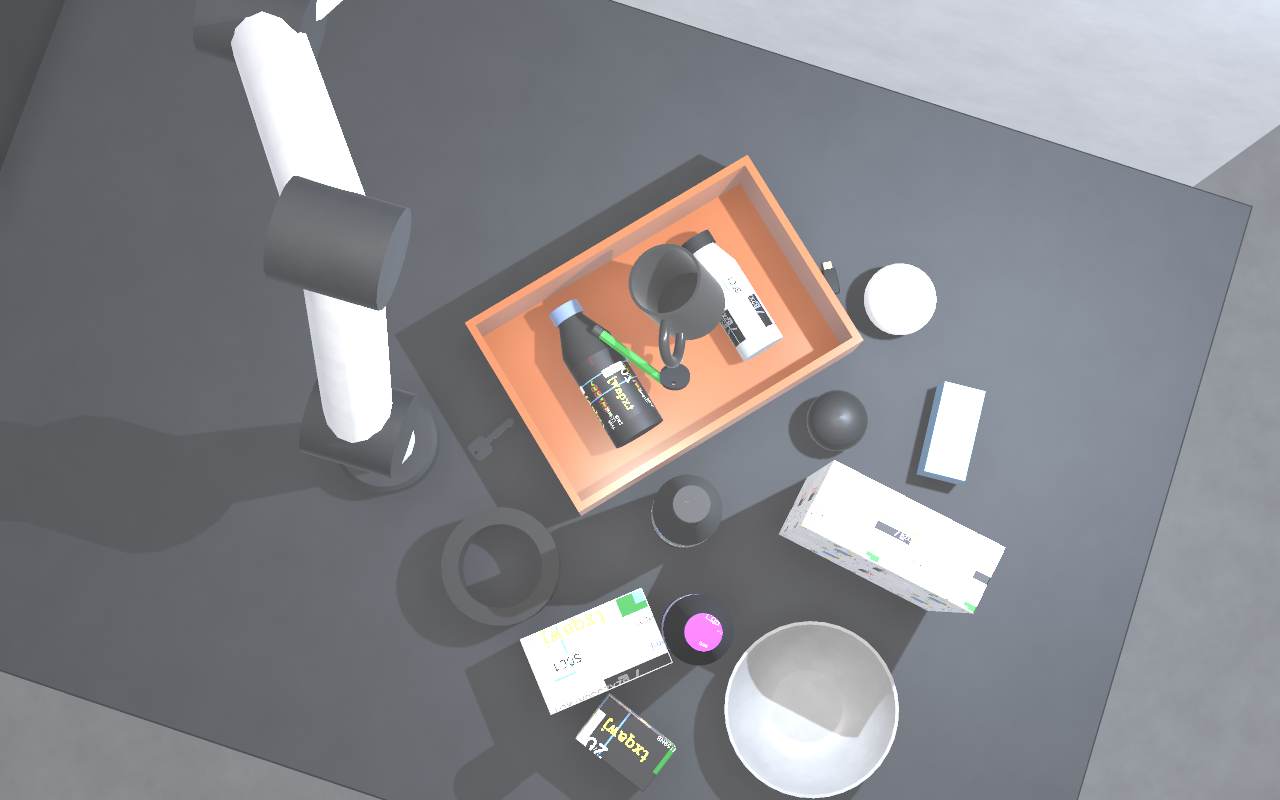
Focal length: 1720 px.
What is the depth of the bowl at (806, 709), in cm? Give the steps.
True span ~ 15.7 cm
Opposite edges: (724, 709), (898, 709)
Span in pixels = 898 - 724 = 174 px
Depth = focal length * true span / span in pixels = 1720 * 15.7 / 174 = 155.2 cm
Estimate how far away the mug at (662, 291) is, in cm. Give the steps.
True span ~ 9.1 cm
Opposite edges: (635, 261), (702, 335)
Span in pixels = sqrt((702 - 635)**2 + (335 - 261)**2) = 100 px
Depth = focal length * true span / span in pixels = 1720 * 9.1 / 100 = 156.5 cm
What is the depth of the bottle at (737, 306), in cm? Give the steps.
True span ~ 12.5 cm
Opposite edges: (693, 236), (764, 350)
Span in pixels = sqrt((764 - 693)**2 + (350 - 236)**2) = 134 px
Depth = focal length * true span / span in pixels = 1720 * 12.5 / 134 = 160.4 cm
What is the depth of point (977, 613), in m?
1.604
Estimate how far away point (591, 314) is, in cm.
162.9
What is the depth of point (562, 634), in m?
1.536
